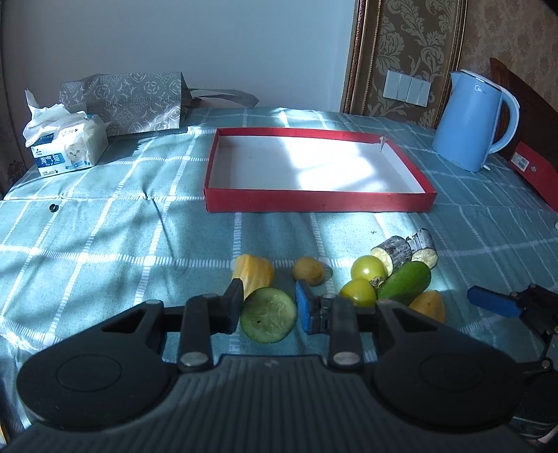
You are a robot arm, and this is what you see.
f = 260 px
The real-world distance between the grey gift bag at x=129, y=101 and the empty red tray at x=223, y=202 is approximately 34.3 cm.
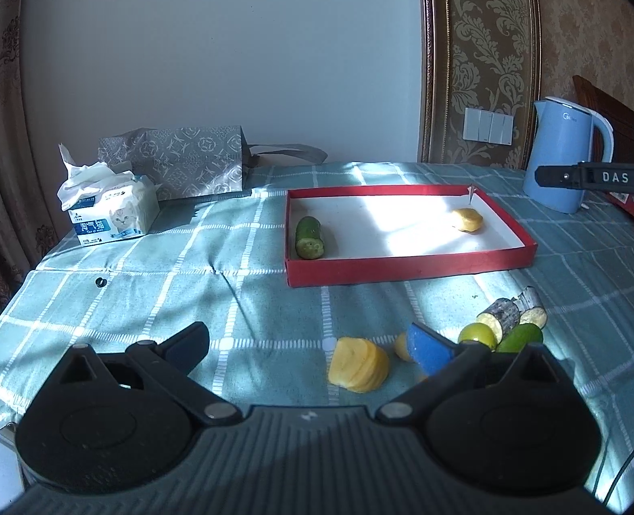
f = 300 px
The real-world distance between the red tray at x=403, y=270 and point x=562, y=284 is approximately 23.5 cm.
